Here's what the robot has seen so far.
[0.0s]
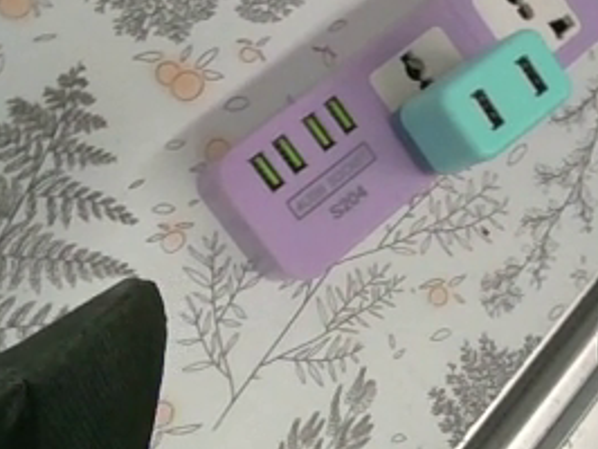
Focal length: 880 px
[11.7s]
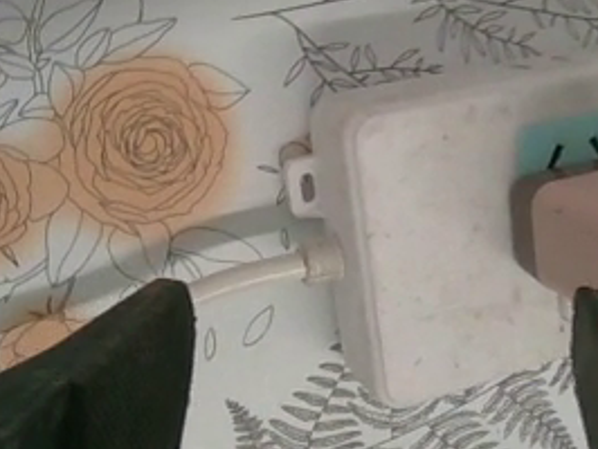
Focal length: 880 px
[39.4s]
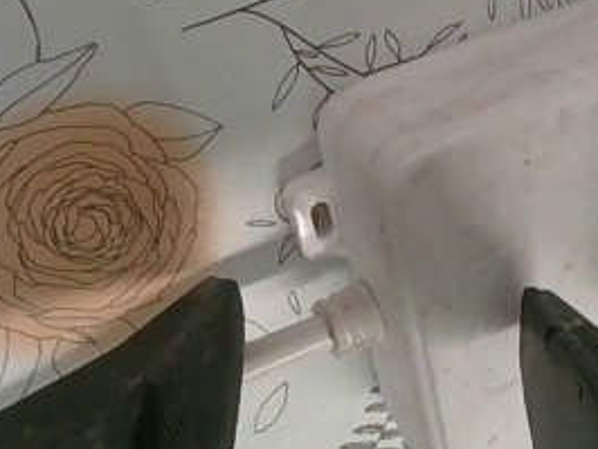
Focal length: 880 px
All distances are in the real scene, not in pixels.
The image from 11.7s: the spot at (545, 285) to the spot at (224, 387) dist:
9 cm
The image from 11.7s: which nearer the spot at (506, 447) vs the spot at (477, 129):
the spot at (477, 129)
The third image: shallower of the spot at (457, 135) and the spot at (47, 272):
the spot at (457, 135)
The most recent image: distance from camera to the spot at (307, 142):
16 cm
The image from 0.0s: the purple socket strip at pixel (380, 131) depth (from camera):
29 cm
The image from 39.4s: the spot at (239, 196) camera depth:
16 cm
